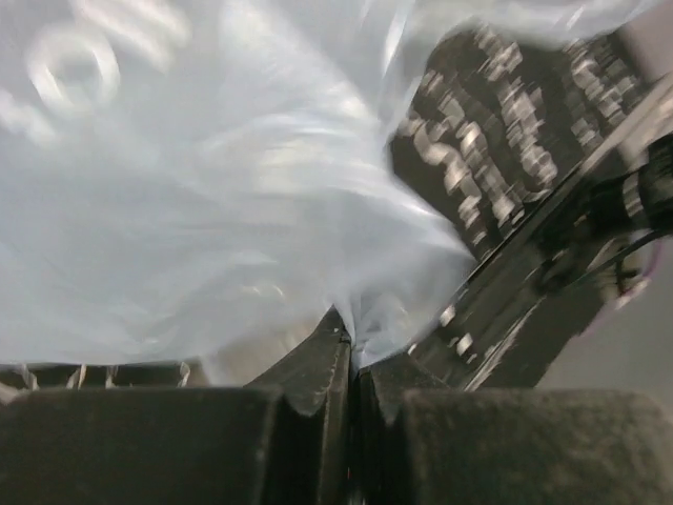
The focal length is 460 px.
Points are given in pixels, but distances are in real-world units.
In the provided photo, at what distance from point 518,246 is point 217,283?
0.933 feet

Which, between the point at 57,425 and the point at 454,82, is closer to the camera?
the point at 57,425

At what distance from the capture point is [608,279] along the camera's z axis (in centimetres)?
47.7

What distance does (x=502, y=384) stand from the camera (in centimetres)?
39.8

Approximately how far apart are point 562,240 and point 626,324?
13.2 centimetres

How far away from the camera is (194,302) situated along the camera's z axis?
12.47 inches

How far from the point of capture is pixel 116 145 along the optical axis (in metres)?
0.305

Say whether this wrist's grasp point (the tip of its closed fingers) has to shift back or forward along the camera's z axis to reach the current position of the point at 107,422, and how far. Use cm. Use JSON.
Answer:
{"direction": "back", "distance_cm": 11.6}

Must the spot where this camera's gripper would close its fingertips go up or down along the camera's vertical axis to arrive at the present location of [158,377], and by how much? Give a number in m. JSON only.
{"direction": "down", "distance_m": 0.062}

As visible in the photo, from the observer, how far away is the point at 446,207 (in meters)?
0.403

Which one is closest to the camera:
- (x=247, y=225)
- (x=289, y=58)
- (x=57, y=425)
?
(x=57, y=425)

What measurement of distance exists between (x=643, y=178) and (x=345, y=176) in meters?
0.278

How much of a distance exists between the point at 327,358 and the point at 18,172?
276 millimetres

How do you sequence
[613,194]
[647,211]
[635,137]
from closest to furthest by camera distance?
[647,211]
[613,194]
[635,137]

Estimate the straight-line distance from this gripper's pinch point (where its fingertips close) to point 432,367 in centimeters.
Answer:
24.8

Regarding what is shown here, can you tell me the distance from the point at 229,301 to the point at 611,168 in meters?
0.454

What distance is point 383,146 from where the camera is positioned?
386mm

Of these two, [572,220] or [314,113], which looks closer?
[314,113]

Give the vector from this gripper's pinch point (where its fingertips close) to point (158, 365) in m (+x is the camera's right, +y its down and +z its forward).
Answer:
(-0.123, 0.055, 0.154)

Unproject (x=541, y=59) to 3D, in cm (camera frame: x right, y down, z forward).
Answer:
(22.5, -21.2, 48.6)

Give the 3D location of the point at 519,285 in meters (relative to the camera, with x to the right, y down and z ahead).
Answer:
(0.176, 0.032, 0.426)

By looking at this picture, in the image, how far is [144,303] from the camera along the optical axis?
0.303m

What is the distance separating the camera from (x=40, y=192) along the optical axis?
28.6cm

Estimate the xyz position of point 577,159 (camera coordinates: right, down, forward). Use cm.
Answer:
(26.7, -10.3, 48.6)

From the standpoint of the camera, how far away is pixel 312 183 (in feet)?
1.170

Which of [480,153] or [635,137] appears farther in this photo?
[635,137]

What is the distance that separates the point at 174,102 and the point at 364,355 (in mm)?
288
